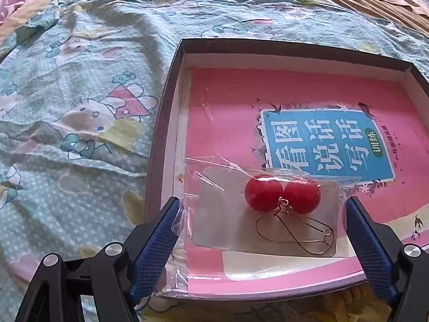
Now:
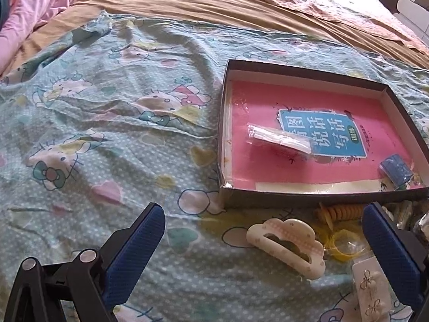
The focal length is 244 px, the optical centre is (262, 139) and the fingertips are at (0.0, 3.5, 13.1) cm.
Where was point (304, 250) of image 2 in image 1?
out of view
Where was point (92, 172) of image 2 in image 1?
[8, 241]
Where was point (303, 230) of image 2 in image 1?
out of view
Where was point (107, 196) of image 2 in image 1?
[24, 278]
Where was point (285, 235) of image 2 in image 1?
out of view
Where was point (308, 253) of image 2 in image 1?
out of view
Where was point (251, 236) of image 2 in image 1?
out of view
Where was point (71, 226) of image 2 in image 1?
[5, 309]
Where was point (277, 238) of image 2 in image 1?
out of view
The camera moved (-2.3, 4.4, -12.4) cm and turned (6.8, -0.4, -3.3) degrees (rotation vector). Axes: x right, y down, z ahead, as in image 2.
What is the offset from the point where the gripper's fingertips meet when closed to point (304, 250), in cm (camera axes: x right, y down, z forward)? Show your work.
Same point in image 1: out of view, so can't triangulate
Depth by eye ≈ 19.3 cm
Right of the camera ≈ 3.6 cm
Down from the camera ≈ 9.6 cm
From the fingertips = (right, down, depth) - fingertips = (3.6, 9.6, 19.3) - (0.0, 3.5, 13.1) = (3.6, 6.1, 6.2) cm
If I closed now, would that point be between the fingertips? no
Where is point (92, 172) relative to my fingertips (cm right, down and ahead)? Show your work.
Same point in image 1: (8, 241)
Lens distortion: too large to triangulate
Depth by eye ≈ 21.3 cm
Right of the camera ≈ -18.1 cm
Down from the camera ≈ 3.5 cm
From the fingertips = (right, down, depth) - fingertips = (-18.1, 3.5, 21.3) - (0.0, 3.5, 13.1) = (-18.1, 0.0, 8.2) cm
If I closed now, would that point be between the fingertips? no
